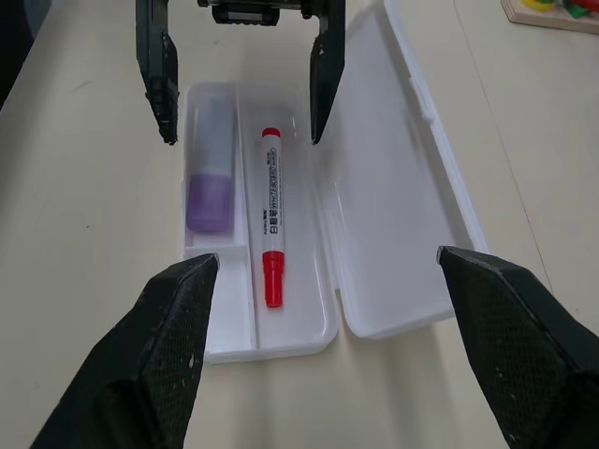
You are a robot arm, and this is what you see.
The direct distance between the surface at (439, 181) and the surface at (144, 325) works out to 0.139 meters.
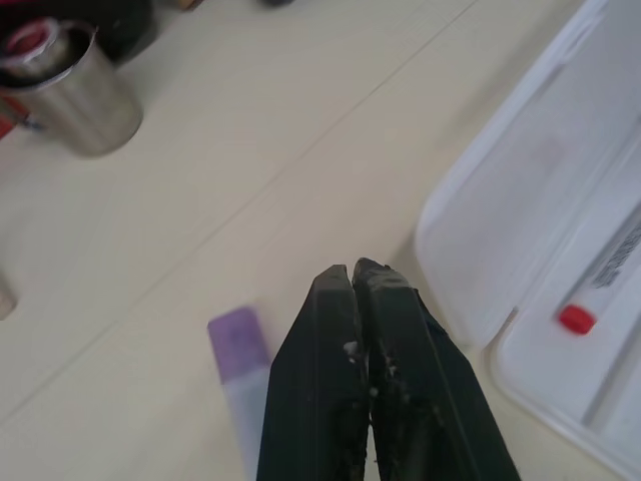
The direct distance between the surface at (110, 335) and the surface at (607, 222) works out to 0.289 meters.
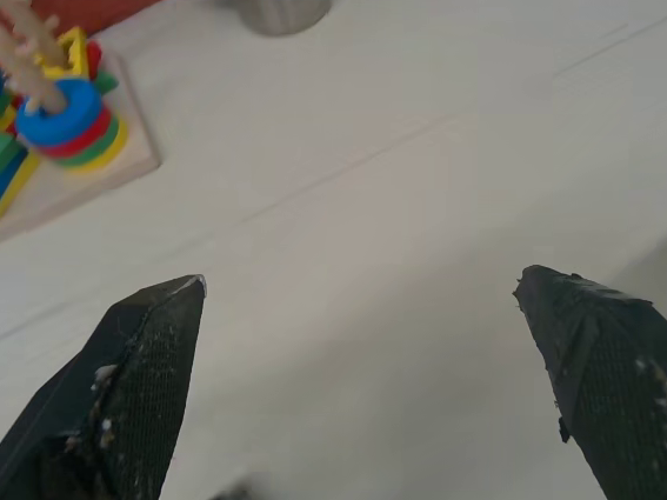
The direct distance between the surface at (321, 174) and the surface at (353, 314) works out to 0.088 meters.
